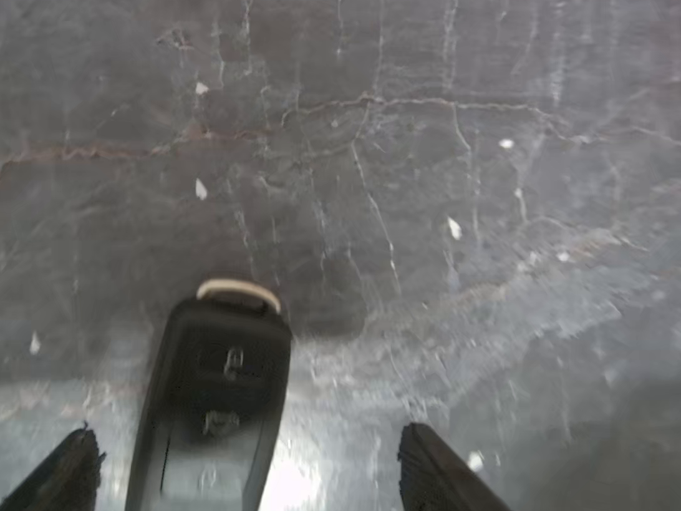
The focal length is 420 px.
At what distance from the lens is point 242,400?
100 millimetres

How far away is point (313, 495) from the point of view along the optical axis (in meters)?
0.129

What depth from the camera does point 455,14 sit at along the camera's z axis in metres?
0.115

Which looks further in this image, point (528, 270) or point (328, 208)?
point (528, 270)

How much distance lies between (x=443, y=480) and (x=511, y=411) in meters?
0.067

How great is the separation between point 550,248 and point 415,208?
0.043m

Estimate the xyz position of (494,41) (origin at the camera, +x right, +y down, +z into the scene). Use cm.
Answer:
(4.0, -5.4, 12.0)

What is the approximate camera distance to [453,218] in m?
0.126

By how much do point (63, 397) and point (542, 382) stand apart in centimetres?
13.8

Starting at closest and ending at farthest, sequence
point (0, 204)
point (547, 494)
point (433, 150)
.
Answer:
point (0, 204)
point (433, 150)
point (547, 494)

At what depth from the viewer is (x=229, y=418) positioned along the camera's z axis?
100 millimetres

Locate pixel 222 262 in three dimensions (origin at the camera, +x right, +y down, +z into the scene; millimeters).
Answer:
(-32, 2, 108)

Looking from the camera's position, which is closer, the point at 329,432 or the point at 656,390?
the point at 329,432

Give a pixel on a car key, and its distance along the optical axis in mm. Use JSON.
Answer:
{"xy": [209, 430], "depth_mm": 99}

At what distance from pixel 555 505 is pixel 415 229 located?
0.097 meters

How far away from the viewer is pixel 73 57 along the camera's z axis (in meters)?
0.087

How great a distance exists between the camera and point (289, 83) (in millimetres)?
105

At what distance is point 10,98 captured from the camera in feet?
0.275
